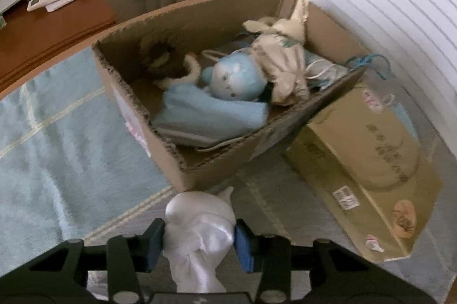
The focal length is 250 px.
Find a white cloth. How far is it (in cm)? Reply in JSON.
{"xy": [199, 220], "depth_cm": 13.0}
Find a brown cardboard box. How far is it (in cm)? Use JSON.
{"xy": [356, 154], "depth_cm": 15.4}
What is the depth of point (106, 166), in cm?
20.5
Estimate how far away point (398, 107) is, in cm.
20.3
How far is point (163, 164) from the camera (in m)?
0.173
